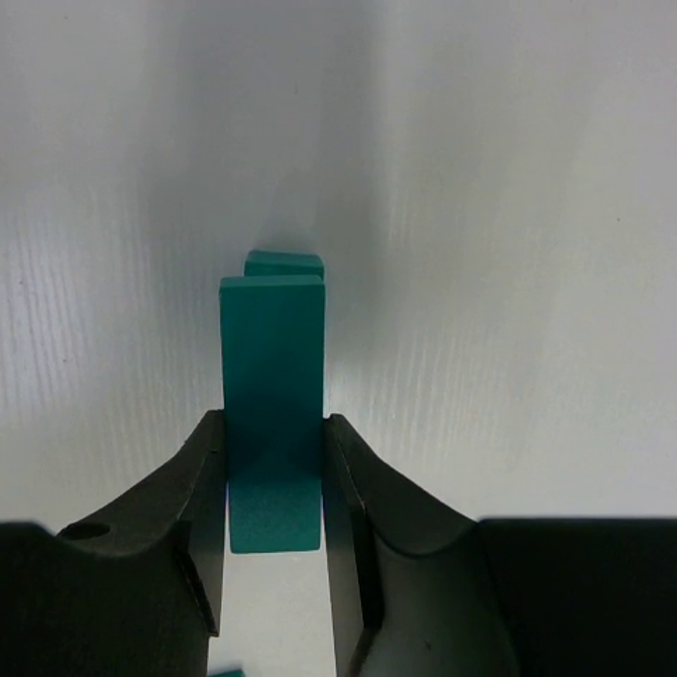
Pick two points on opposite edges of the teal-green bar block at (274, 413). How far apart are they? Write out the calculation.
Physical span ≈ 2.5 cm
Edge pixels: (224, 413), (322, 413)
Span in pixels = 322 − 224 = 98 px
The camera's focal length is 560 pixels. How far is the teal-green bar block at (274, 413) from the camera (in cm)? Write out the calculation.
Distance from the camera = focal length × physical span ÷ span in pixels = 560 × 2.5 ÷ 98 = 14.3 cm
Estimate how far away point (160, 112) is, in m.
0.177
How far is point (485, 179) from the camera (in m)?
0.185
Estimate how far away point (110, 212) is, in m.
0.187
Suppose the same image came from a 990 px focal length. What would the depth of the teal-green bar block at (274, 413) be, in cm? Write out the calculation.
Distance from the camera = focal length × physical span ÷ span in pixels = 990 × 2.5 ÷ 98 = 25.3 cm
